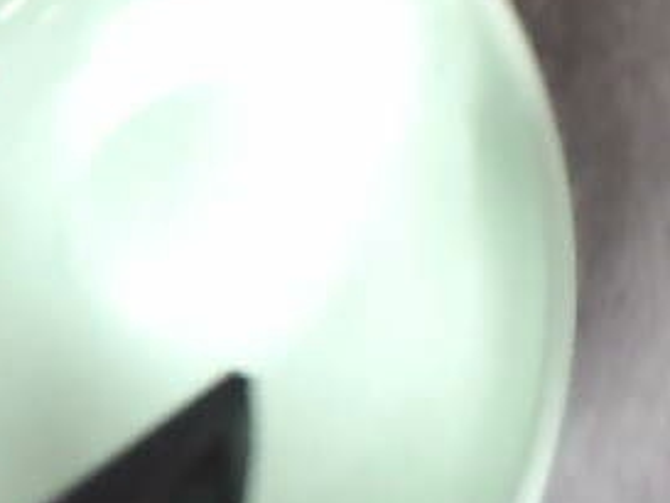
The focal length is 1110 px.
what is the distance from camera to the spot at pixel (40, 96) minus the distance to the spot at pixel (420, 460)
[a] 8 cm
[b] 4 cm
b

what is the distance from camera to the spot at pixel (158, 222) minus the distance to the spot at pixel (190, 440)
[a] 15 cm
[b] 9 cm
b

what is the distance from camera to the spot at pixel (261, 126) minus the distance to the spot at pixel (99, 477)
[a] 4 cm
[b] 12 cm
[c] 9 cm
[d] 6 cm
c

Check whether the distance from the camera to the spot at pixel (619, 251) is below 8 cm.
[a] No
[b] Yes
a

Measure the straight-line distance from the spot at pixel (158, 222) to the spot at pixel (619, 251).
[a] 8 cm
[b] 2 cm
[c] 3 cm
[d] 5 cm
a

